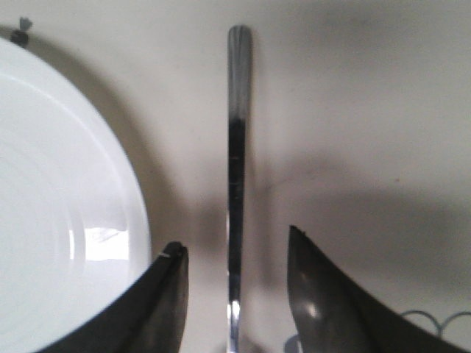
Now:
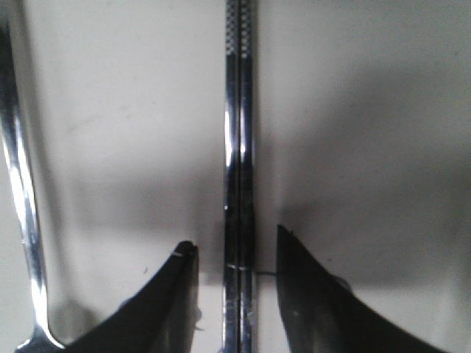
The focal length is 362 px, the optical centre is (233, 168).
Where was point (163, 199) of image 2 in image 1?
[334, 243]
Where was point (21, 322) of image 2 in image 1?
out of view
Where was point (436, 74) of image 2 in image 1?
out of view
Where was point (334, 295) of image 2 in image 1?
on the gripper
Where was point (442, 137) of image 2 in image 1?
out of view
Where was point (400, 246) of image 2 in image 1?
out of view
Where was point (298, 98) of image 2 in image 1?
[444, 164]
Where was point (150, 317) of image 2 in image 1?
on the gripper
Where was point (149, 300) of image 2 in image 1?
on the gripper
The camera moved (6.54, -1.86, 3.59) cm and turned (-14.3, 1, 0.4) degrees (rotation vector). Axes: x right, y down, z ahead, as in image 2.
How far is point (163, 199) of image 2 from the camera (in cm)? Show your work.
In image 1: (334, 243)
Lens distortion: small
Corrected for the turn = (334, 243) rotated by (14.3, -1, -0.4) degrees = (325, 151)
Parallax in x = 325 - 163 = 162 px
Pixels from centre = 325 - 233 = 92 px
Depth = (focal length * move right - pixels from centre * move ahead) / parallax = (362 * 6.54 - 92 * 3.59) / 162 = (2367.48 - 330.28) / 162 = 2037.2 / 162 = 12.6 cm
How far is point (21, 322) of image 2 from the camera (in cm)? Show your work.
In image 1: out of view, so can't triangulate
Estimated depth ~ 14.3 cm
